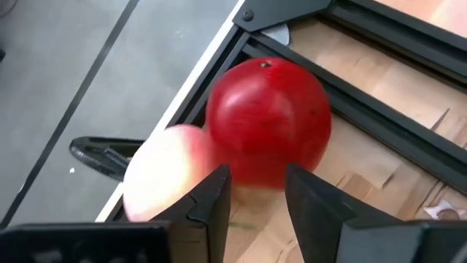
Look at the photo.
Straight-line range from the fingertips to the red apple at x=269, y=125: 2.6 centimeters.
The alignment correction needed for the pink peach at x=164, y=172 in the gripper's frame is 5.7 centimeters to the left and 2.0 centimeters down.
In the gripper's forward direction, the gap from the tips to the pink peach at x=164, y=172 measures 3.4 centimeters.
